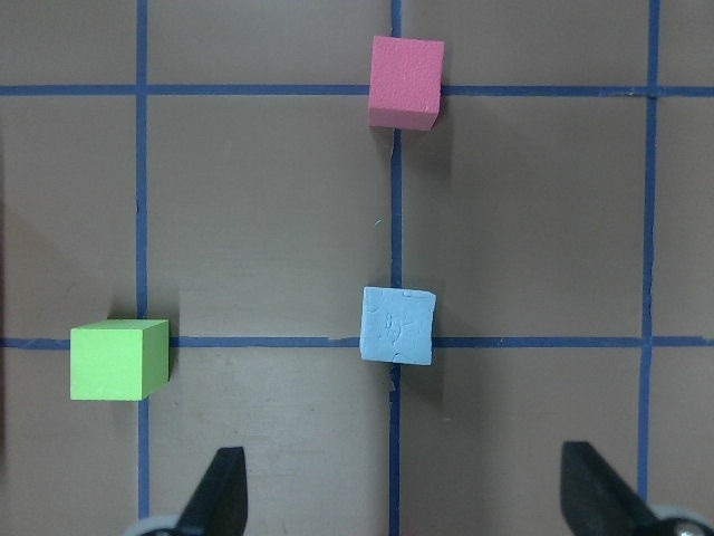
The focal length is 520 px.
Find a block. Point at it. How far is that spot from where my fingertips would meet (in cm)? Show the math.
Where the fingertips would meet: at (400, 455), depth ≈ 16.0 cm
Block: at (405, 78), depth ≈ 42.7 cm
Forward = object depth - fingertip depth = 42.7 - 16.0 = 26.7 cm
Right of the fingertips ≈ 2.5 cm
Down from the fingertips ≈ -21.5 cm
Total distance = √(forward² + right² + down²) = √(26.7² + 2.5² + (-21.5)²) = 34.4 cm
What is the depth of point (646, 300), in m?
0.494
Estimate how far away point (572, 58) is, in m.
0.488
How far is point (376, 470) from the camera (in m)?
0.496
